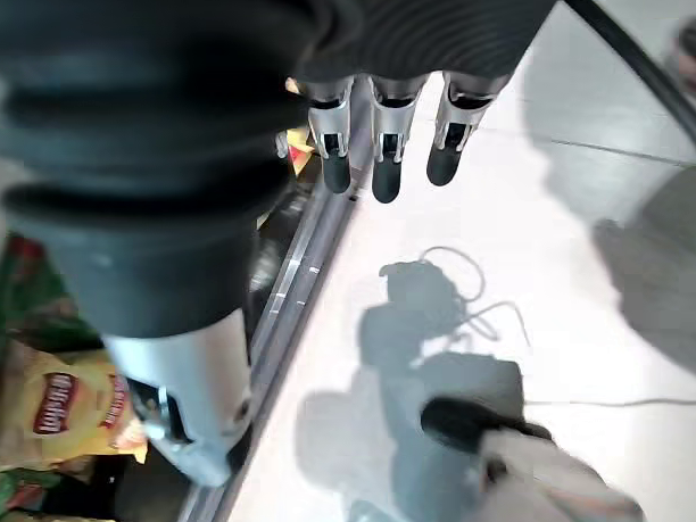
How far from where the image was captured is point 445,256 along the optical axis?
61.3cm

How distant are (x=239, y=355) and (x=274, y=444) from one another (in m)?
0.59

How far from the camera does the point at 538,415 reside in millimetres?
543

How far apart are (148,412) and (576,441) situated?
2.045 ft

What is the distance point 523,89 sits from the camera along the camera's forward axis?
2.113 feet

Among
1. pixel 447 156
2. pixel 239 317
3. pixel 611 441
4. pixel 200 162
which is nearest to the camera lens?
pixel 200 162

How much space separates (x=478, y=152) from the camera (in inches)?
25.15

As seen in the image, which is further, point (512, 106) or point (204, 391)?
point (512, 106)

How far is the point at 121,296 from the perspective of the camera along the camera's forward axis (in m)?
0.07

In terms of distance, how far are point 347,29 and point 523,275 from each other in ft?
1.94

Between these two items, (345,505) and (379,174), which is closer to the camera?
(379,174)

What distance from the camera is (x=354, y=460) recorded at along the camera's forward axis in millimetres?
570

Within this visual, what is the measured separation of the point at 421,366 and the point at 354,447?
0.17 metres

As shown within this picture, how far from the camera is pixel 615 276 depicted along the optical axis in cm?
55.9

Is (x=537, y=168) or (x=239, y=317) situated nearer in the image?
(x=239, y=317)

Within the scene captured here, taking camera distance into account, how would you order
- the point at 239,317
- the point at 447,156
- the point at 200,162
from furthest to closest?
the point at 447,156 > the point at 239,317 > the point at 200,162

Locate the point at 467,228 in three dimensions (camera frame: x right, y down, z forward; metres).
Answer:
(0.202, -0.055, 0.615)

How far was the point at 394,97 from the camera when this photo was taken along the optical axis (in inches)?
5.27

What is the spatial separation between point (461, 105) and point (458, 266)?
498 mm

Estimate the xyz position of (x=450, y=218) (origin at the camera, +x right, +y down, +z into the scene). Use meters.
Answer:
(0.176, -0.072, 0.625)

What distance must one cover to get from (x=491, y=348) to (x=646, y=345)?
210 mm

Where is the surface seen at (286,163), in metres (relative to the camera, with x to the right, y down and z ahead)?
(-0.013, -0.020, 0.075)

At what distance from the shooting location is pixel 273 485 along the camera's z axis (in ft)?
1.90
